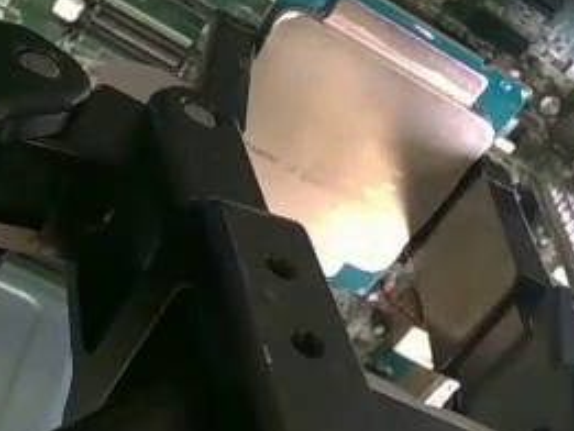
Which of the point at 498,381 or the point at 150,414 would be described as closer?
the point at 150,414

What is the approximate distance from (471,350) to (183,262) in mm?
56

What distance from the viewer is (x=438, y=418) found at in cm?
9.0

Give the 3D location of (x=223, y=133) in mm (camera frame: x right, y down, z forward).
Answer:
(-8, -10, 110)

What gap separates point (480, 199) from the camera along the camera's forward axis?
144 millimetres

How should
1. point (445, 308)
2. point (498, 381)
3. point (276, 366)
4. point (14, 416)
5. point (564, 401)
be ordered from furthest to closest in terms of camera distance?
point (14, 416) > point (445, 308) > point (498, 381) > point (564, 401) > point (276, 366)

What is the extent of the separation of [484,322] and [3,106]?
2.91 inches

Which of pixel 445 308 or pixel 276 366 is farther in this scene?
pixel 445 308

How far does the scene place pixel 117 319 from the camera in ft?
0.33

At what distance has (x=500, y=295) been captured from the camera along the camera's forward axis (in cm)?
12.7

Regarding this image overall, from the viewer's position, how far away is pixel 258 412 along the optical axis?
0.232 ft

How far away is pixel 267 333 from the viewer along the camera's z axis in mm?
78

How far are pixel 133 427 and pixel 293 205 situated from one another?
0.266ft

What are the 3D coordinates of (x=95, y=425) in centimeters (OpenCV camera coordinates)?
(-1.6, 1.7, 7.3)

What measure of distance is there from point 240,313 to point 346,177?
7.2cm

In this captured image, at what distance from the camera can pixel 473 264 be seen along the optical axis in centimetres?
13.8

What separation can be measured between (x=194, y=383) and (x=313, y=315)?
0.01 m

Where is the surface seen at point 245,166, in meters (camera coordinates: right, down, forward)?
(-0.005, -0.006, 0.105)

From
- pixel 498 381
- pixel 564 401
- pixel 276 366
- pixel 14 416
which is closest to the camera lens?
pixel 276 366

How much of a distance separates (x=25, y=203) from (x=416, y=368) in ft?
1.13

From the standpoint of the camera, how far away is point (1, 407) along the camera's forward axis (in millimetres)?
377

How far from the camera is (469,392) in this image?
123 mm

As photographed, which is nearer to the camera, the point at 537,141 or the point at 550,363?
the point at 550,363
